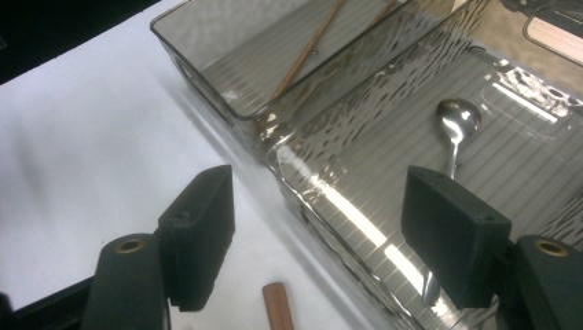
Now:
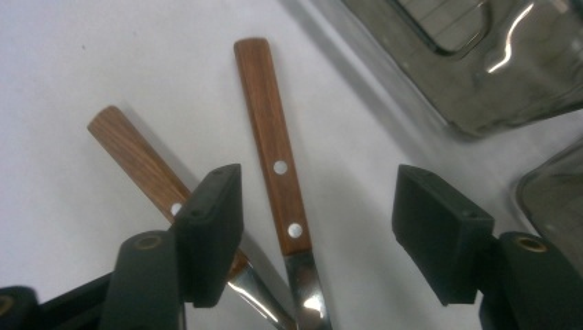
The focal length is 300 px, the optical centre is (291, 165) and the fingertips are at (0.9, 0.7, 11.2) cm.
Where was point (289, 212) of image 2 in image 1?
out of view
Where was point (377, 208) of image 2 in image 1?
out of view
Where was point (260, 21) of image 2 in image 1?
[279, 266]
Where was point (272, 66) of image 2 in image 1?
[288, 304]
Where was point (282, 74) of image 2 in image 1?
[294, 305]
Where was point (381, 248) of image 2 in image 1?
out of view
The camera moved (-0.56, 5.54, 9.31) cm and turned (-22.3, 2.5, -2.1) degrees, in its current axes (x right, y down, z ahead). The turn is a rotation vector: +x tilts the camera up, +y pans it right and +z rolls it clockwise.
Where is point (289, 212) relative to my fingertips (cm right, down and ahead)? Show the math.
Match in image 1: out of view, so can't triangulate
Estimated depth: about 12.7 cm
Right of the camera = (x - centre x) * depth / focal length = (289 - 291) * 12.7 / 300 = -0.1 cm
Down from the camera = (y - centre y) * depth / focal length = (212 - 165) * 12.7 / 300 = 2.0 cm
From the fingertips = (right, down, depth) - fingertips = (-0.1, 2.0, 12.7) - (0.9, 0.7, 11.2) = (-1.0, 1.3, 1.5) cm
If I closed now, would that point be between the fingertips? maybe
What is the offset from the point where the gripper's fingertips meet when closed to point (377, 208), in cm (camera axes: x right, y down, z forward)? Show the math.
Match in image 1: out of view, so can't triangulate
Estimated depth: about 13.6 cm
Right of the camera = (x - centre x) * depth / focal length = (377 - 291) * 13.6 / 300 = 3.9 cm
Down from the camera = (y - centre y) * depth / focal length = (208 - 165) * 13.6 / 300 = 1.9 cm
From the fingertips = (right, down, depth) - fingertips = (3.9, 1.9, 13.6) - (0.9, 0.7, 11.2) = (3.0, 1.2, 2.4) cm
If I closed now, would that point be between the fingertips? no
